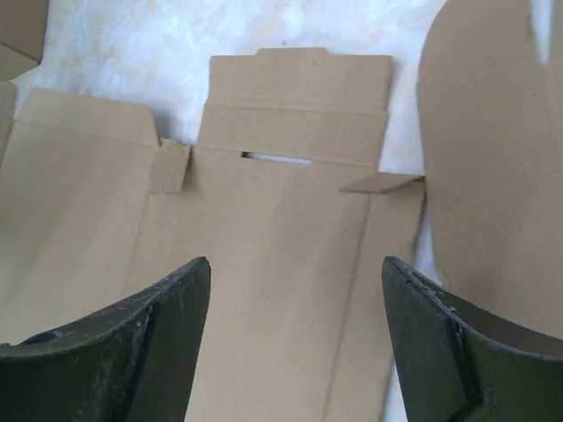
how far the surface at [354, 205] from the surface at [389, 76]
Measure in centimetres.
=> 7.7
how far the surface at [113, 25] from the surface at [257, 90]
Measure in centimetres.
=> 19.4
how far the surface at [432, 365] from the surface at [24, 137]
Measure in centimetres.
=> 34.9
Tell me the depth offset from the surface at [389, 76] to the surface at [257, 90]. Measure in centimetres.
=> 4.8
